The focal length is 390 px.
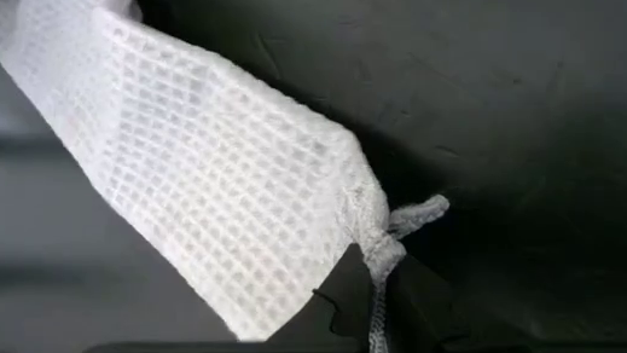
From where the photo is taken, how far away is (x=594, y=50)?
0.095 meters

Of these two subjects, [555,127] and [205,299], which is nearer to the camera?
[555,127]

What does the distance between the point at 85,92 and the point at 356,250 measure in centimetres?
16.9

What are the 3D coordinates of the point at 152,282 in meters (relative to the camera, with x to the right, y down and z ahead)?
(-0.085, 0.056, 0.210)

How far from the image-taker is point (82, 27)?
195 mm

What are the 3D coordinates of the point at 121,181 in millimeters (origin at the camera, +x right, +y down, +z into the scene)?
(-90, 3, 188)

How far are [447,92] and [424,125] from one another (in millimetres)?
12

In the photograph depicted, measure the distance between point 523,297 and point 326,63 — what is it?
3.86 inches

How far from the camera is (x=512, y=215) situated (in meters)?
0.109

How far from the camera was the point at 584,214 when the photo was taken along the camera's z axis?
0.324 ft

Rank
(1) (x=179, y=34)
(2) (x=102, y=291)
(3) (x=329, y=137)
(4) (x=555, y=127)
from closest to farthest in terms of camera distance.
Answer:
1. (4) (x=555, y=127)
2. (3) (x=329, y=137)
3. (1) (x=179, y=34)
4. (2) (x=102, y=291)

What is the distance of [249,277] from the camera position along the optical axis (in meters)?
0.149

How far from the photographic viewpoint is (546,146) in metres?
0.103

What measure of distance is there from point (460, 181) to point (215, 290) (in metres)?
0.103

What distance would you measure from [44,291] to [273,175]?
246mm

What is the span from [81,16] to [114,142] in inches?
2.50

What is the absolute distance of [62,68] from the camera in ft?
0.690

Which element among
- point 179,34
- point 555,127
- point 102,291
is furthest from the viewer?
point 102,291

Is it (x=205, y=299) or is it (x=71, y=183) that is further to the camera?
(x=71, y=183)

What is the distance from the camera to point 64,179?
0.255m

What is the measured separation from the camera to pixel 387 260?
9.0cm

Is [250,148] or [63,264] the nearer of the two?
[250,148]

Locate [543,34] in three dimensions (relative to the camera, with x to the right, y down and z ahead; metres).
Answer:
(0.061, -0.037, 0.101)
